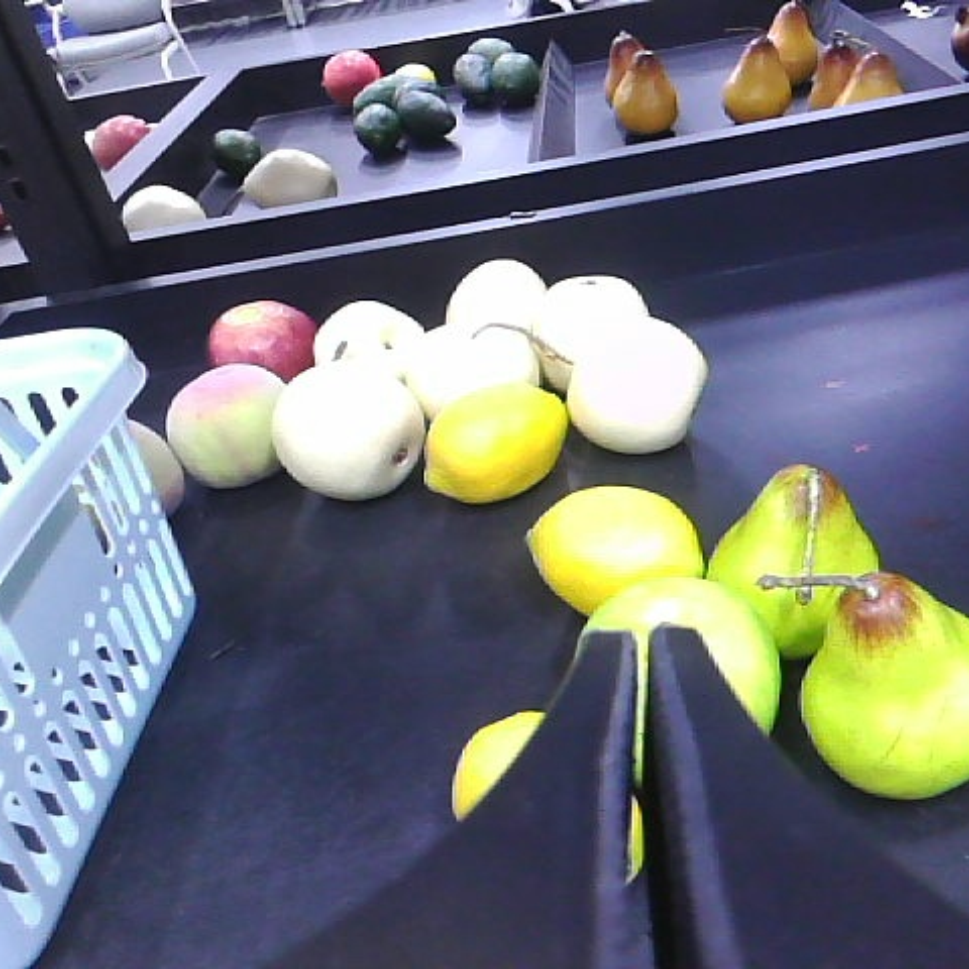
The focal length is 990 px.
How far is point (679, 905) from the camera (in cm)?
8.2
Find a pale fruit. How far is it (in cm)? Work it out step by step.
Pixel: (348, 422)
Endpoints: (295, 379), (399, 483)
Size in the image = √((399 − 295)² + (483 − 379)²) = 147 px
Physical size ≈ 8.6 cm
Distance = focal length × physical size ÷ size in the image = 990 × 8.6 ÷ 147 = 57.9 cm
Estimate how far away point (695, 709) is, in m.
0.10
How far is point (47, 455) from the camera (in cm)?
38.6
